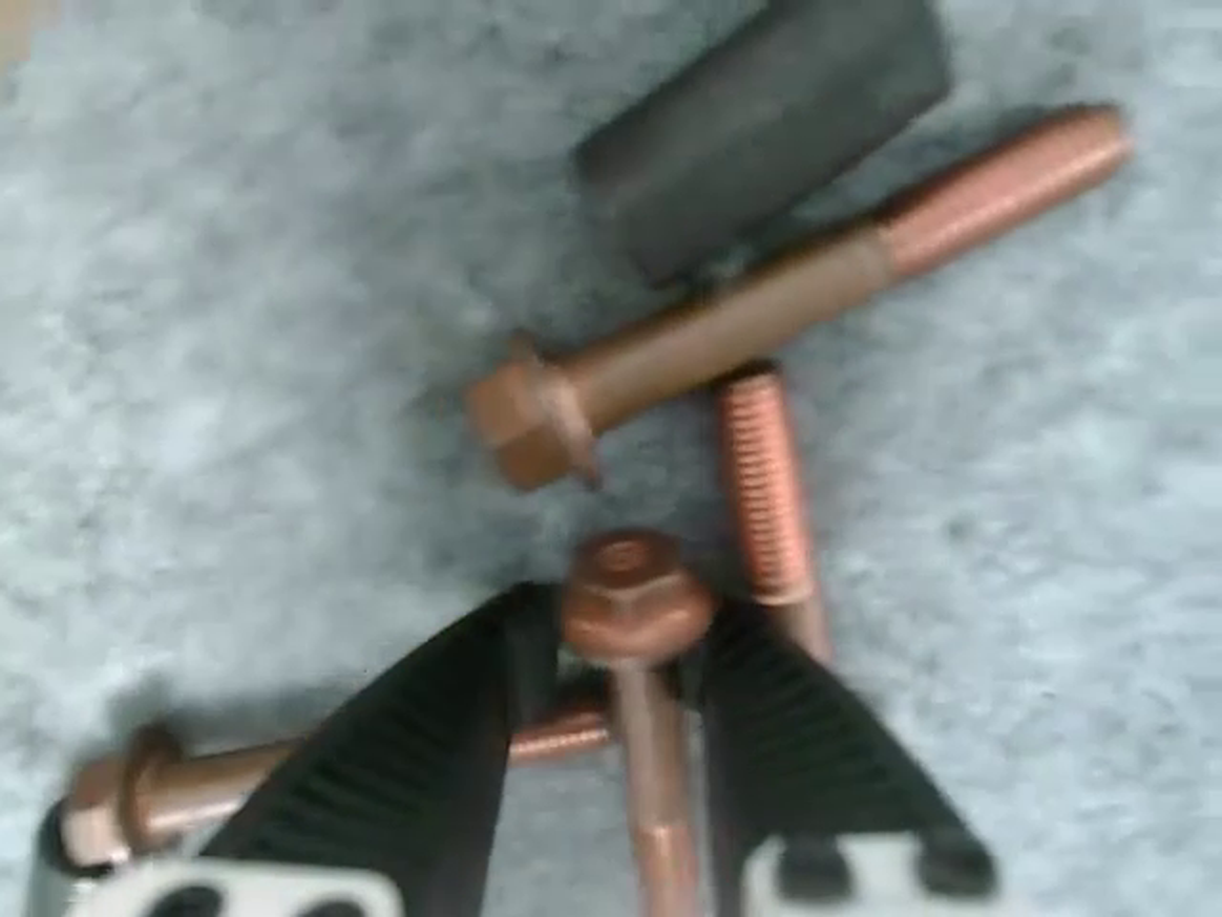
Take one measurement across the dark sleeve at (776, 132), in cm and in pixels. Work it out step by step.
Real size ≈ 1.6 cm
Edges: (715, 47), (816, 188)
Apparent size = √((816 - 715)² + (188 - 47)²) = 173 px
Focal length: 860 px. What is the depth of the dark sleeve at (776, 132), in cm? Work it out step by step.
Depth = focal length · real size / apparent size = 860 · 1.6 / 173 = 8.0 cm
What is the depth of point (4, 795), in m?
0.135
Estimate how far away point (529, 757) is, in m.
0.123
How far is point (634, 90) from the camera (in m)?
0.094
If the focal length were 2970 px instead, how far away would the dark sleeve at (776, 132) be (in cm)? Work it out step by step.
Depth = focal length · real size / apparent size = 2970 · 1.6 / 173 = 27.5 cm
